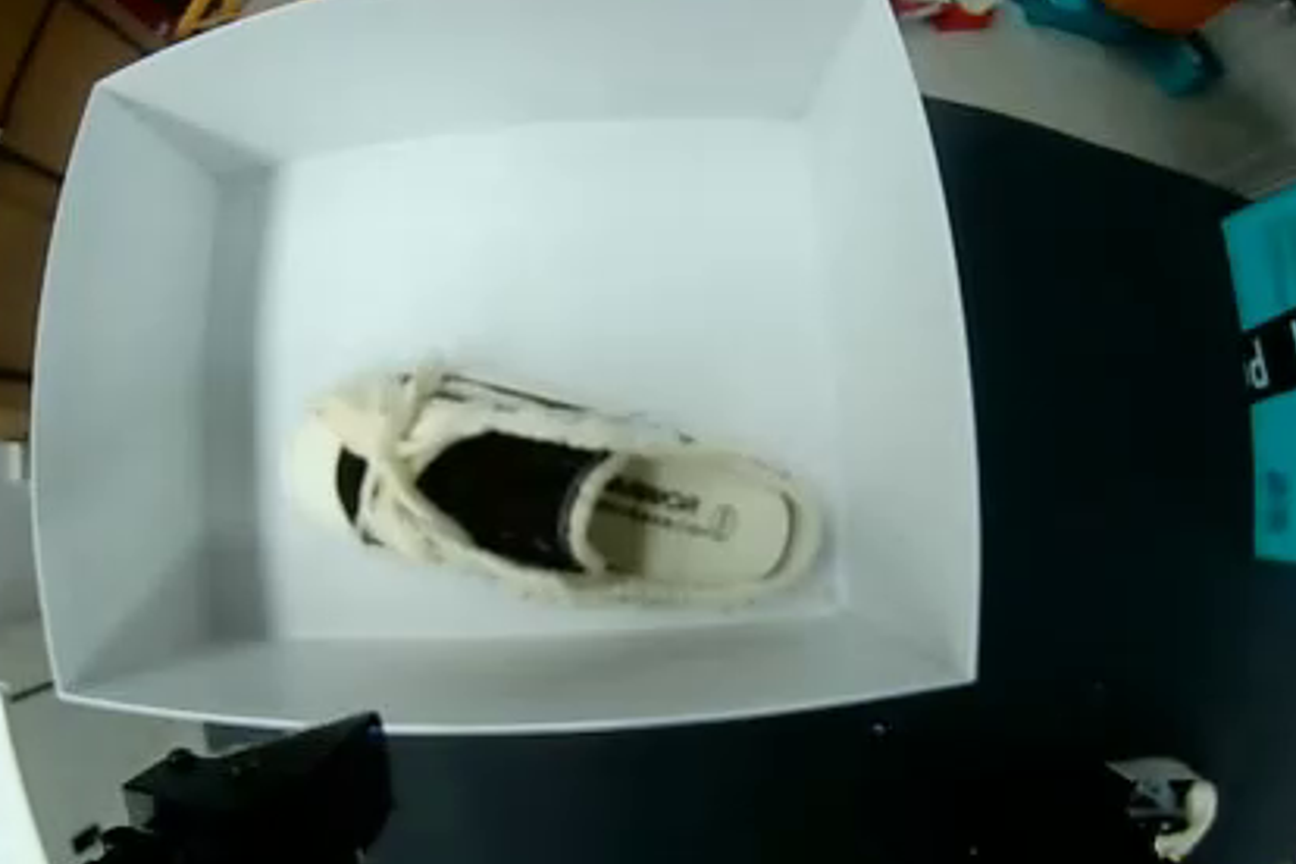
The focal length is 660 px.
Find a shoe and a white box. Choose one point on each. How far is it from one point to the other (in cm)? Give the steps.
Shoe: pixel (530, 493), depth ≈ 27.9 cm
White box: pixel (608, 180), depth ≈ 33.9 cm
Offset in the image plane ≈ 17.9 cm
Depth offset = 33.9 - 27.9 = 6.0 cm
Total distance = sqrt(offset in the image plane^2 + depth offset^2) = sqrt(17.9^2 + 6.0^2) = 18.9 cm
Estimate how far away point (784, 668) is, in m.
0.253
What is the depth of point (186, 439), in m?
0.318
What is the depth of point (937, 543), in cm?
23.5
